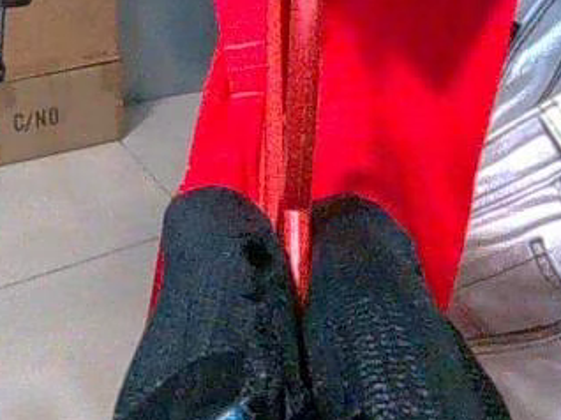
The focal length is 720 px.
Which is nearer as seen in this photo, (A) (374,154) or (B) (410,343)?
(B) (410,343)

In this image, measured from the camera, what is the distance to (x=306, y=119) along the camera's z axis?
8.7 cm

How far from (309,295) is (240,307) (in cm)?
1.1

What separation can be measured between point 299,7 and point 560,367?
0.365m

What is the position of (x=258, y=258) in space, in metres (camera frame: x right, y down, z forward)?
(-0.002, 0.005, 0.076)

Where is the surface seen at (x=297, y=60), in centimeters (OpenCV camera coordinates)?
(0.2, -1.8, 8.7)

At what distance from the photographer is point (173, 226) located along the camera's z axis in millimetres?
85

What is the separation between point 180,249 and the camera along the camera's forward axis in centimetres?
7.9

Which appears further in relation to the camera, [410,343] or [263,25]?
[263,25]

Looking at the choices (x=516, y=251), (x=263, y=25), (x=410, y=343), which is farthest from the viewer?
(x=516, y=251)

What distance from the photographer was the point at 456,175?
19.2 centimetres

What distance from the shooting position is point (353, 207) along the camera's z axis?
89mm

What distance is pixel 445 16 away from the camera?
195 mm

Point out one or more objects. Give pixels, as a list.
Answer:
- red hanger (291, 2)

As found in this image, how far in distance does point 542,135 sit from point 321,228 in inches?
12.31

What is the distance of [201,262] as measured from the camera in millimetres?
74

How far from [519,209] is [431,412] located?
0.344 m

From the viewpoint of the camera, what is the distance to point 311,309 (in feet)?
0.241
